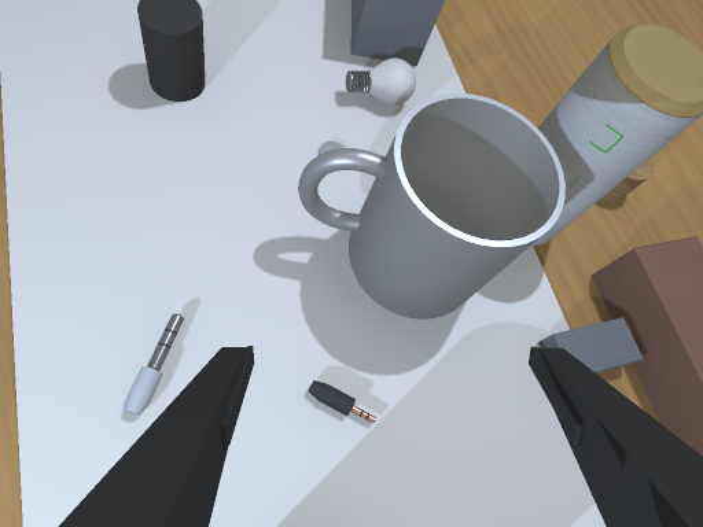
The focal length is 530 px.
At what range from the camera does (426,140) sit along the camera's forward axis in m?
0.279

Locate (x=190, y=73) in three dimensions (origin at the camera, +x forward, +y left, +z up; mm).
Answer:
(314, 95, 112)

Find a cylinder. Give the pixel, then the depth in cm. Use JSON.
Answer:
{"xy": [173, 47], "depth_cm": 29.2}

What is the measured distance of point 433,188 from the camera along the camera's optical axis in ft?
1.061

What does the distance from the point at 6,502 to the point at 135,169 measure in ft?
0.580

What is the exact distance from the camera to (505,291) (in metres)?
0.326

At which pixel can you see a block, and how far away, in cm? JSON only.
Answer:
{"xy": [599, 345], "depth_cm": 30.3}

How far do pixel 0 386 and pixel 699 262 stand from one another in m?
0.379

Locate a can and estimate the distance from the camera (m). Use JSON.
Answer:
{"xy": [622, 113], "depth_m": 0.236}

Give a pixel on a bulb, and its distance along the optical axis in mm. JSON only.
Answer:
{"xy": [385, 81], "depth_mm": 344}

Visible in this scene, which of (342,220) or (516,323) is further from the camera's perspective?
(516,323)

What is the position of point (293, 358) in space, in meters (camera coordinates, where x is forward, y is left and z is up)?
(0.280, 0.031, -0.050)

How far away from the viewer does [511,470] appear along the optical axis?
0.281 m

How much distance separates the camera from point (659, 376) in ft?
1.008

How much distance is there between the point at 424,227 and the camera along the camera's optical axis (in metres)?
0.226

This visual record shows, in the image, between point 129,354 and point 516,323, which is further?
point 516,323

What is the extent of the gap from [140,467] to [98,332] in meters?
0.208

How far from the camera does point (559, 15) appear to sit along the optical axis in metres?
0.454

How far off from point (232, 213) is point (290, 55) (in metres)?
0.132

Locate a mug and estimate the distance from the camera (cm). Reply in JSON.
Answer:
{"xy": [462, 184], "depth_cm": 31.1}

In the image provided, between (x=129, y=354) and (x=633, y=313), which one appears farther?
(x=633, y=313)

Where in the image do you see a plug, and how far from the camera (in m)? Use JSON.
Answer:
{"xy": [338, 400], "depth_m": 0.267}

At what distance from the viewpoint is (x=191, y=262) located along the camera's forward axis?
290 mm
